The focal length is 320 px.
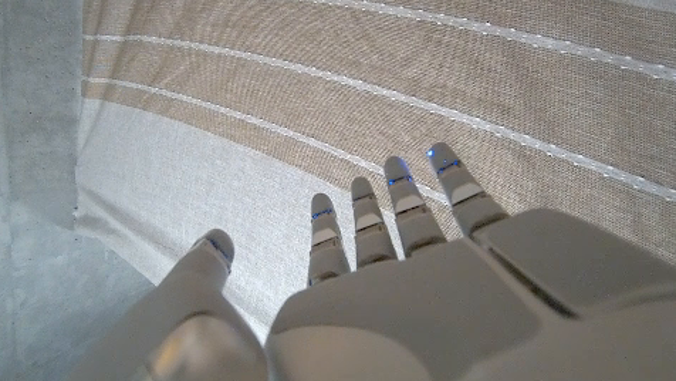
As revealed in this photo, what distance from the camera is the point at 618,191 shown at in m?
0.396

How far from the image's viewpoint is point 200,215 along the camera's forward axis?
726 mm

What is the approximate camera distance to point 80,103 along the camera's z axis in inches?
35.96

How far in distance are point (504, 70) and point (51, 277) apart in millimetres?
1441

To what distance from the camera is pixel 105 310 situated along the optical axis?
4.226 ft

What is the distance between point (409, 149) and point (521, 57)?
175 millimetres

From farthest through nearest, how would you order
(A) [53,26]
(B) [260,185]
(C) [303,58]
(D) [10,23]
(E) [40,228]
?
(E) [40,228]
(A) [53,26]
(D) [10,23]
(B) [260,185]
(C) [303,58]

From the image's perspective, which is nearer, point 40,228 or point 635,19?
point 635,19

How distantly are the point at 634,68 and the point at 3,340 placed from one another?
1.669m

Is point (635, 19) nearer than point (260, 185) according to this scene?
Yes

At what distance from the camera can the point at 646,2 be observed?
1.202 ft

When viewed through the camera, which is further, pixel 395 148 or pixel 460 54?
pixel 395 148

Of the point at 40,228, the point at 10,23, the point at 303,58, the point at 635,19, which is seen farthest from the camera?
the point at 40,228

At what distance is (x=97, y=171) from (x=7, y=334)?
0.618 m

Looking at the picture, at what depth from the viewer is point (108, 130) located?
855 mm

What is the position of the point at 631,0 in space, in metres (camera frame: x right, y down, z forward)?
(0.321, -0.193, 0.371)

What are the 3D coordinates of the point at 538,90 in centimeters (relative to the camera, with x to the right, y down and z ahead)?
(24.9, -11.6, 41.5)

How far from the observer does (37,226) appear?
3.121 ft

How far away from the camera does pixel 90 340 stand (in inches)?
50.07

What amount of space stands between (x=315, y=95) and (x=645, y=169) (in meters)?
0.438

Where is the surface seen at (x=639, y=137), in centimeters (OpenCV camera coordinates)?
(33.6, -5.6, 38.2)

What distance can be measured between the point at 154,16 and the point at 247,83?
0.328 m

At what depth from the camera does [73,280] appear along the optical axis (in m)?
1.114
